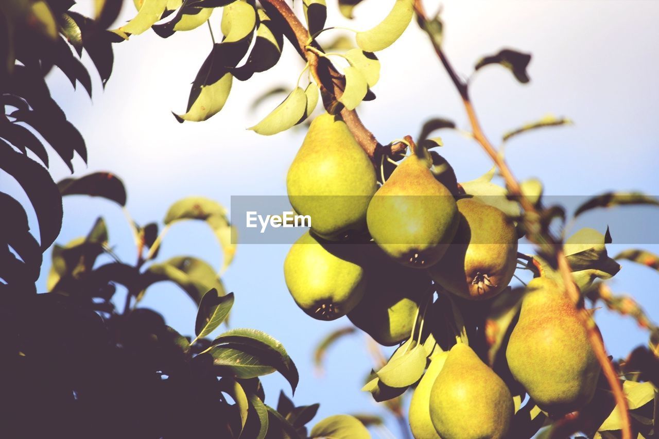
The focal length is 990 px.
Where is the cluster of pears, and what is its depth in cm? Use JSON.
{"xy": [418, 262], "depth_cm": 68.5}
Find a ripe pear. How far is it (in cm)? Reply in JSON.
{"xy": [552, 350], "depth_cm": 67.3}
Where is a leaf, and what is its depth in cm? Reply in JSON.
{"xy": [266, 348], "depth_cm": 73.8}
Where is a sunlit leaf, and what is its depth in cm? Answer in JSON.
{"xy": [283, 114], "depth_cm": 74.0}
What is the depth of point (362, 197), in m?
0.710
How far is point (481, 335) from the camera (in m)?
0.725
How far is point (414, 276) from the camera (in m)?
0.746
